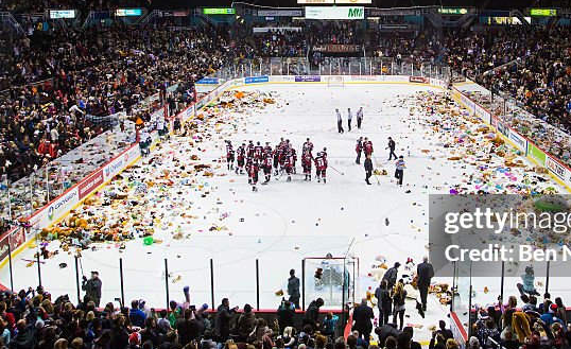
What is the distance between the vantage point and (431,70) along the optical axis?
42.0 metres

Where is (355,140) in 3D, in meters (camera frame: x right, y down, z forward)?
(2.82, -1.38, 27.41)

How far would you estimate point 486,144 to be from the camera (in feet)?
82.8

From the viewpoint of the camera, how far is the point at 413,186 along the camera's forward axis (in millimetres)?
20492

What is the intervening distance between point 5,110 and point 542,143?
51.9ft

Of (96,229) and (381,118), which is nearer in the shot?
(96,229)

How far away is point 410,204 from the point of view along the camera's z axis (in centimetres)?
1878

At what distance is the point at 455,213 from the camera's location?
17218mm

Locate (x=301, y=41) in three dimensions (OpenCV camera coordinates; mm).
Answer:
(1349, -10783, 54713)

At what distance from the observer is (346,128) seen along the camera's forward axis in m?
29.3

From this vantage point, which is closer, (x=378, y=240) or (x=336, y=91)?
(x=378, y=240)

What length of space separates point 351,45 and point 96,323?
44915mm

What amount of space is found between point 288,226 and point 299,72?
2787 centimetres

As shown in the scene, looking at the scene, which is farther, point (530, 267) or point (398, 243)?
point (398, 243)

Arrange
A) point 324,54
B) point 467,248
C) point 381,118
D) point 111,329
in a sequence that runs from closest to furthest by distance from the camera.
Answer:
1. point 111,329
2. point 467,248
3. point 381,118
4. point 324,54

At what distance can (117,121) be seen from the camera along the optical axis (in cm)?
2369

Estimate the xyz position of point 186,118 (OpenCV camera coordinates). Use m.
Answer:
(-4.52, -2.60, 31.38)

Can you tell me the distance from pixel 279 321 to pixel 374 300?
2.74 m

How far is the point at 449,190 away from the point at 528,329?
444 inches

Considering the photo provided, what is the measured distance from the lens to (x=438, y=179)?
826 inches

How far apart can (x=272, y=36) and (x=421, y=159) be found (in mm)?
34748

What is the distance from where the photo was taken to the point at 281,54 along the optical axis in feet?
172

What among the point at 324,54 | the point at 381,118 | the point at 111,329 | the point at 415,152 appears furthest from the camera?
the point at 324,54
